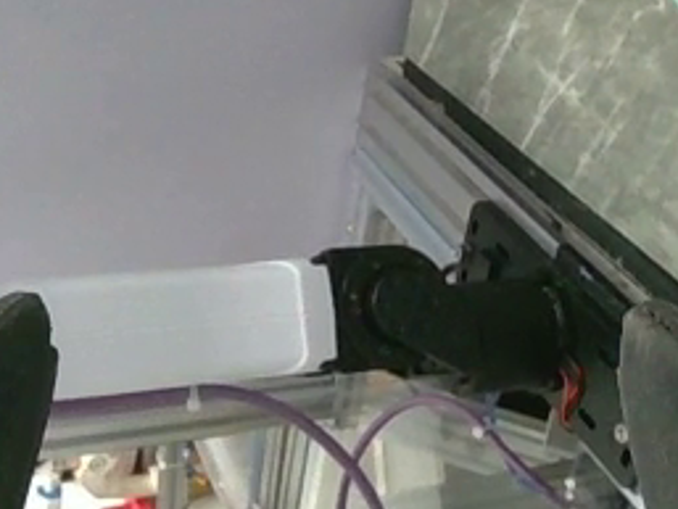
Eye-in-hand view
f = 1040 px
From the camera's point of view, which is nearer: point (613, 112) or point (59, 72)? point (613, 112)
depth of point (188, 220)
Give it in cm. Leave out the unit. 81.4
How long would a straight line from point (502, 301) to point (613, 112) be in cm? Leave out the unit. 11.6
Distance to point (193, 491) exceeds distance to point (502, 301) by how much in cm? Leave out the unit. 88.2
